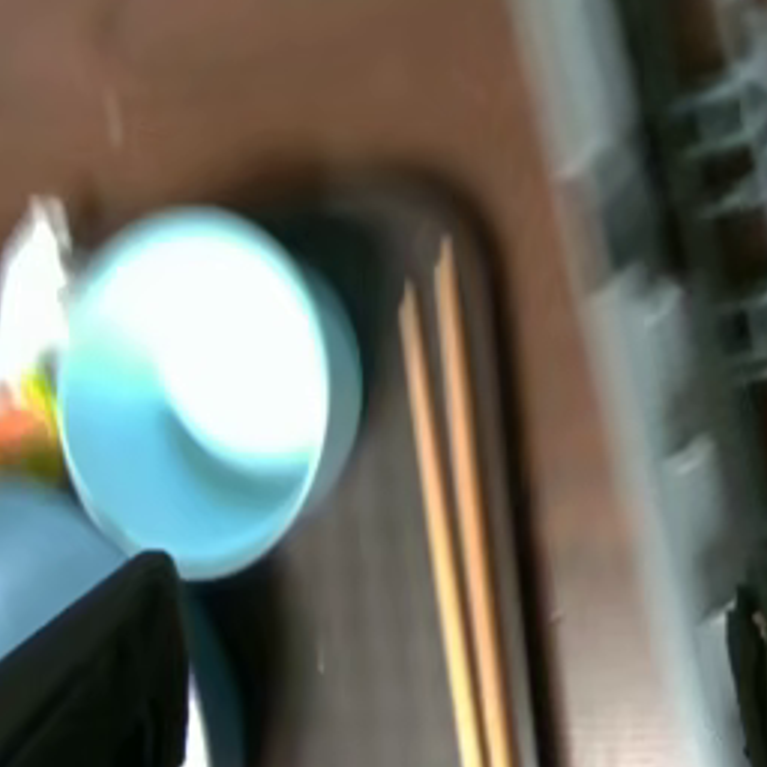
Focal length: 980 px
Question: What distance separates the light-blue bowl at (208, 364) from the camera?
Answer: Approximately 38.7 cm.

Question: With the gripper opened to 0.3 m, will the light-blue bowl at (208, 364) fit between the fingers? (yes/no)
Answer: Yes.

